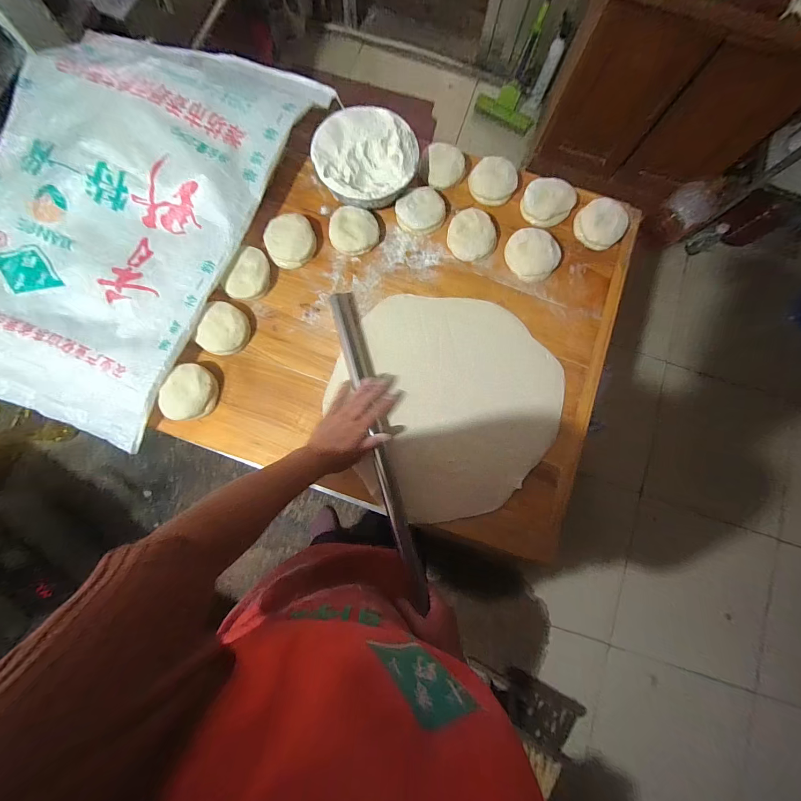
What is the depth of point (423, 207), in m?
0.66
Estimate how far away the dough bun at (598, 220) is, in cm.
69.6
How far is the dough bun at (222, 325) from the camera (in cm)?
62.6
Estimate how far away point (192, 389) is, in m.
0.59
